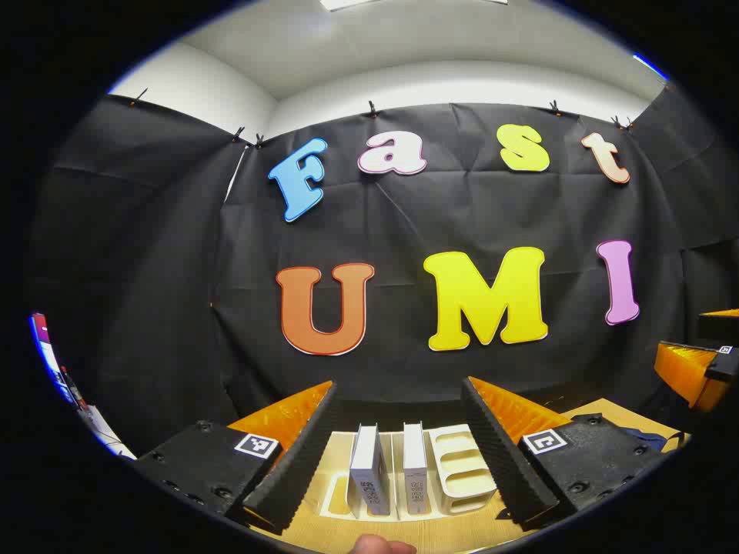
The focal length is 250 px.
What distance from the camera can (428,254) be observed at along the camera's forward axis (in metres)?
0.627

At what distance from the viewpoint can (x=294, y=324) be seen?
2.175 ft

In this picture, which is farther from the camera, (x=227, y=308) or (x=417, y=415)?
(x=227, y=308)

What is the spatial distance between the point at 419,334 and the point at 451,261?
23.1cm

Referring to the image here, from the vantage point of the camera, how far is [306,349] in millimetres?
645

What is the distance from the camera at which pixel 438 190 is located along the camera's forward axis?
2.172ft

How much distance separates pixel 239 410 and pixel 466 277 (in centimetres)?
89.3

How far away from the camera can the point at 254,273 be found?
2.322ft

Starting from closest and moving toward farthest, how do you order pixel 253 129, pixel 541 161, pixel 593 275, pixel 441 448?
pixel 441 448 → pixel 593 275 → pixel 541 161 → pixel 253 129

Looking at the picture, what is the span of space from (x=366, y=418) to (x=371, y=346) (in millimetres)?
242

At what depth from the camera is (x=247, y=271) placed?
2.336 feet

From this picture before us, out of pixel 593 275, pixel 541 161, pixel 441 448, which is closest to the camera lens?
pixel 441 448

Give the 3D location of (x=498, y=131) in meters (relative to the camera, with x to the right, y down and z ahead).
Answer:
(0.445, -0.614, 0.652)

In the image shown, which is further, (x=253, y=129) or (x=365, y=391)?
(x=253, y=129)

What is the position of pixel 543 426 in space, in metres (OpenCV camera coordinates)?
(0.071, 0.074, 0.065)

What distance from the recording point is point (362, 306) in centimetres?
63.6

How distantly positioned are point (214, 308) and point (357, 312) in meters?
0.505

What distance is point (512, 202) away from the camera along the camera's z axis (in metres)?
0.608

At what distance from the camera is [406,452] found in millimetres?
255

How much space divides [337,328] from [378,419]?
31.1cm

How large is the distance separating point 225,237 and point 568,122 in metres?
1.517

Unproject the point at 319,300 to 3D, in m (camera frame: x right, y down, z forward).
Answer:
(-0.141, 0.073, 0.664)
